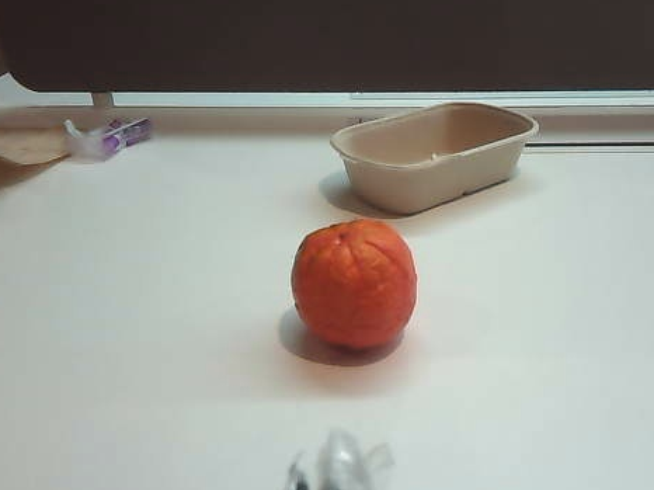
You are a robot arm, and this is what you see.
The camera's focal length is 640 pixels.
As far as I can tell, the spot at (44, 351) is 0.385 metres from the camera.
Depth comparison of the spot at (395, 162) and the spot at (446, 468): the farther is the spot at (395, 162).
Along the camera's viewing axis, the spot at (178, 186) is 0.591 metres out.
The photo places the spot at (571, 13) at a depth of 0.689 metres.
Given the spot at (404, 430) and the spot at (65, 382), the farther one from the lens is the spot at (65, 382).
